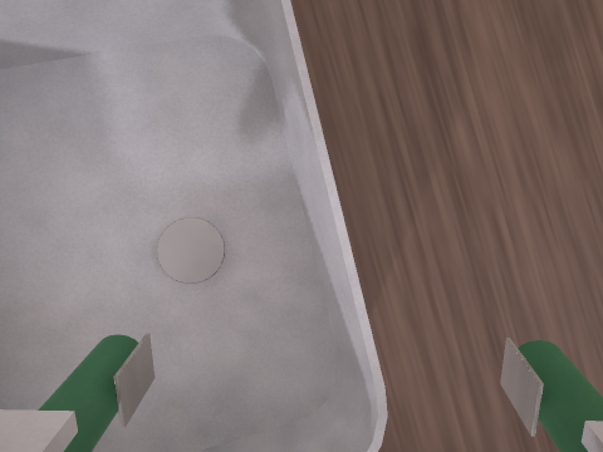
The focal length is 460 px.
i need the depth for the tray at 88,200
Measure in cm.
14.2 cm
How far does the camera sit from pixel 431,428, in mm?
150 mm
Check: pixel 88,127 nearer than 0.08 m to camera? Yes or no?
No
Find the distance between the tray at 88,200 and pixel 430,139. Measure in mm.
113 mm
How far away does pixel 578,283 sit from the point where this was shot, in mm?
160 mm
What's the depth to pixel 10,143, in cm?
14.1 cm
